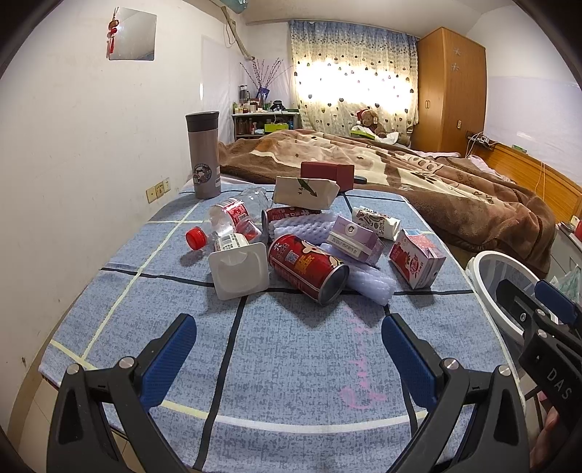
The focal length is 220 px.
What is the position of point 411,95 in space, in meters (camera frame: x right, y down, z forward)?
(1.447, -1.834, 1.855)

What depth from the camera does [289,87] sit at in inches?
84.26

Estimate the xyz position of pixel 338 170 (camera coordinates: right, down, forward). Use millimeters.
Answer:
(113, -180, 465)

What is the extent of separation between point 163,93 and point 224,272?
4.971 feet

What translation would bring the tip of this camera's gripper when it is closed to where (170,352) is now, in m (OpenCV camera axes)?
(-0.049, 0.007, -0.053)

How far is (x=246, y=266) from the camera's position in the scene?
0.234 metres

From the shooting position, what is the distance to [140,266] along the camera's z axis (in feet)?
0.915

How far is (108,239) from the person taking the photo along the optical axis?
902mm

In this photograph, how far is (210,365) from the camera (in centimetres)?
17.4

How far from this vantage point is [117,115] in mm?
747

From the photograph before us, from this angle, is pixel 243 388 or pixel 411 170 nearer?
pixel 243 388

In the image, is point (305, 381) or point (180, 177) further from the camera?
point (180, 177)

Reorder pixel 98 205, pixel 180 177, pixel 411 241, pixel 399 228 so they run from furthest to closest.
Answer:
pixel 180 177, pixel 98 205, pixel 399 228, pixel 411 241

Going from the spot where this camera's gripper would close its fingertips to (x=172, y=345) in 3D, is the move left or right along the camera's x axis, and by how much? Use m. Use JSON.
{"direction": "left", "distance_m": 0.048}

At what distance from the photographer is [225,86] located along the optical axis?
5.819 ft

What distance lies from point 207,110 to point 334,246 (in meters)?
1.973

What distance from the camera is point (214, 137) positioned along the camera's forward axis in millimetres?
422

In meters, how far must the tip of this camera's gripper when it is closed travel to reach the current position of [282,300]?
0.114

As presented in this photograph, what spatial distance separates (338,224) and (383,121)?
2681 mm

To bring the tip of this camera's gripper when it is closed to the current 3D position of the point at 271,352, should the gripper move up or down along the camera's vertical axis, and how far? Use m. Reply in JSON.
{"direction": "down", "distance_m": 0.056}

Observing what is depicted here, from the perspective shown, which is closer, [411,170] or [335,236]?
[335,236]

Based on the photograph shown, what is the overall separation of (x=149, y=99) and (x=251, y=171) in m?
1.002

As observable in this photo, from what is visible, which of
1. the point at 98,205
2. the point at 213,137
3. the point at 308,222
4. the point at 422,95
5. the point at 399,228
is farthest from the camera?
the point at 422,95

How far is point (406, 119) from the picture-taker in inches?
80.50

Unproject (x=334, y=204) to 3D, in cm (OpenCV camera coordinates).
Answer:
(9.7, -9.8, 45.4)

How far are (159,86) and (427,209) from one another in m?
1.601
